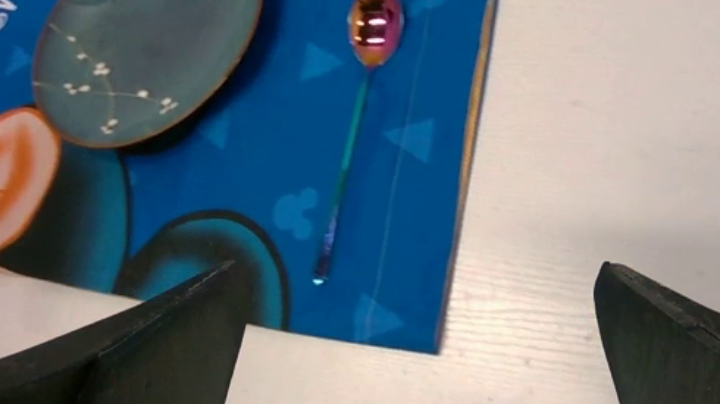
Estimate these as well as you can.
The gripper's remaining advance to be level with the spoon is 0.27m.
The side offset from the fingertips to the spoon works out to 0.03m left.
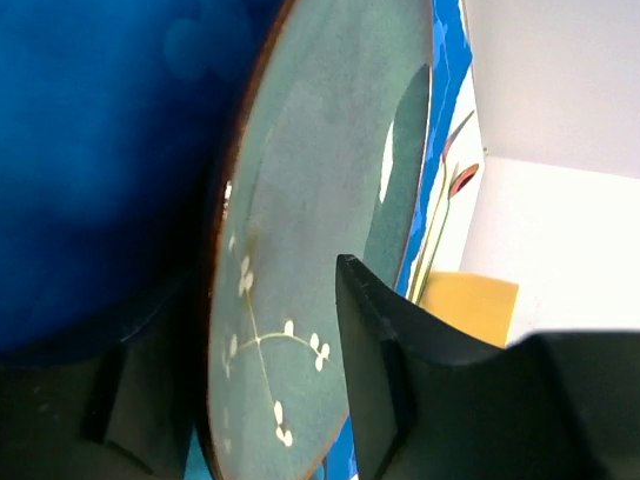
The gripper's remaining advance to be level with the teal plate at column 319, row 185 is 0.04m.
